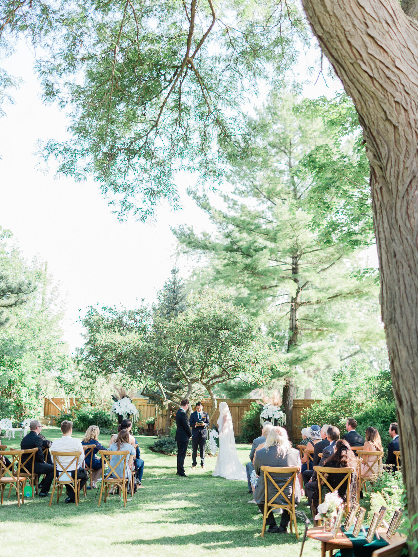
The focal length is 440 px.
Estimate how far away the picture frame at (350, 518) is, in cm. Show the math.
Opposite edges: (356, 502), (345, 530)
True size: about 25.1 cm
Size in the image = sqrt((356 - 345)^2 + (530 - 502)^2) = 30 px
Depth = focal length * true size / size in the image = 440 * 25.1 / 30 = 368.1 cm
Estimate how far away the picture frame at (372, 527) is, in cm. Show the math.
Opposite edges: (377, 512), (367, 543)
True size: about 22.9 cm
Size in the image = sqrt((377 - 367)^2 + (543 - 512)^2) = 33 px
Depth = focal length * true size / size in the image = 440 * 22.9 / 33 = 305.3 cm
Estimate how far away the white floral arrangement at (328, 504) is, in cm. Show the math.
Opposite edges: (337, 490), (323, 520)
True size: about 27.5 cm
Size in the image = sqrt((337 - 323)^2 + (520 - 490)^2) = 33 px
Depth = focal length * true size / size in the image = 440 * 27.5 / 33 = 366.7 cm
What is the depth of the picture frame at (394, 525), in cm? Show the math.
Opposite edges: (401, 508), (389, 538)
True size: about 23.0 cm
Size in the image = sqrt((401 - 389)^2 + (538 - 508)^2) = 32 px
Depth = focal length * true size / size in the image = 440 * 23.0 / 32 = 316.2 cm
